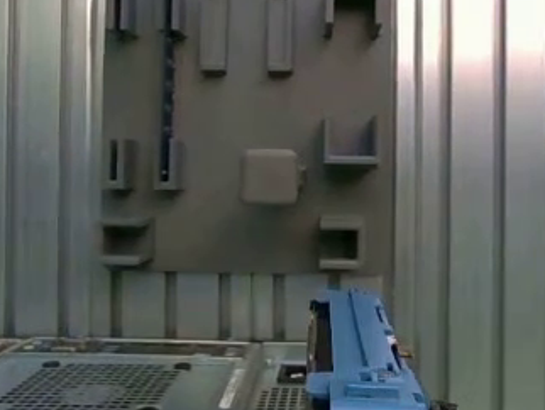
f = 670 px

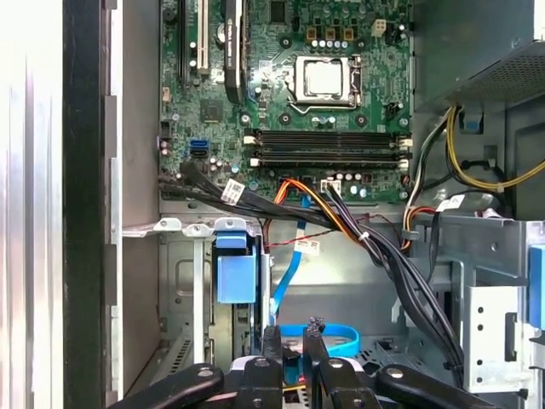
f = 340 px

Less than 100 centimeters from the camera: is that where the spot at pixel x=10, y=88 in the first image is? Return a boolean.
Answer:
True
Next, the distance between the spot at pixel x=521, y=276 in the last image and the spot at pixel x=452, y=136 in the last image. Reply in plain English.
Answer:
Looks like 16.1 centimeters.
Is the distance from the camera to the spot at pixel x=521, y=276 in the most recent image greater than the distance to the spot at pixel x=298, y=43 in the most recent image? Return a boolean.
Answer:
False
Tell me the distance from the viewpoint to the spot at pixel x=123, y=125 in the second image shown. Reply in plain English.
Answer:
It's about 24.1 centimeters away.
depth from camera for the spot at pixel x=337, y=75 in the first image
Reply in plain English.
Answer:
Looks like 47.3 centimeters.
